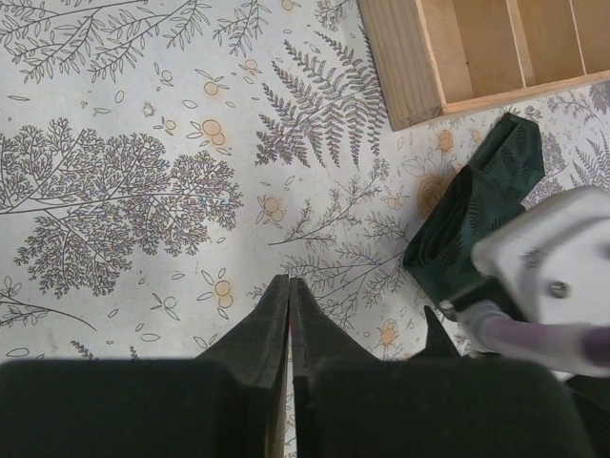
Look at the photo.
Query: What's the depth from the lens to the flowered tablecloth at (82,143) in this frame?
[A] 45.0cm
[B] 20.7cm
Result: [B]
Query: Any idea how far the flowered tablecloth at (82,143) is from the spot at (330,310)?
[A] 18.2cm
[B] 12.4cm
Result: [A]
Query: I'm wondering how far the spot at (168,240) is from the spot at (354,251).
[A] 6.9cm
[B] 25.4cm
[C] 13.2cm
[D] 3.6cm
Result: [C]
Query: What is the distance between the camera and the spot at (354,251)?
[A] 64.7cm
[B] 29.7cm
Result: [B]
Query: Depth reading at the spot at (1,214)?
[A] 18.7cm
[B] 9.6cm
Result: [A]
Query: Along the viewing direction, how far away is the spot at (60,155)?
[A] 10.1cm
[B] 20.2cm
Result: [B]
